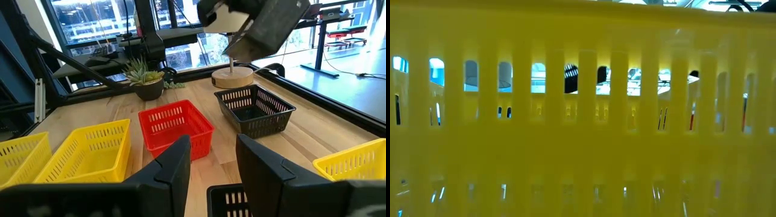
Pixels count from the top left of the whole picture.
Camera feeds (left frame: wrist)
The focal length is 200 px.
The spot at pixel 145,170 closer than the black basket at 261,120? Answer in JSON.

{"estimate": true}

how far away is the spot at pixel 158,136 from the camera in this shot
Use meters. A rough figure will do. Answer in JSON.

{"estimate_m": 0.43}

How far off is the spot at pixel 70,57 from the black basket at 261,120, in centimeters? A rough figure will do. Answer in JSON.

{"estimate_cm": 64}

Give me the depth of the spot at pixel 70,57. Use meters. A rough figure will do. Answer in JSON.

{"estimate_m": 0.65}

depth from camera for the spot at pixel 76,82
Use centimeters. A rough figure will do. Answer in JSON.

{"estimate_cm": 90}

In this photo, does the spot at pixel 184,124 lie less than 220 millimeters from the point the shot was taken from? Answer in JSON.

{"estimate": false}

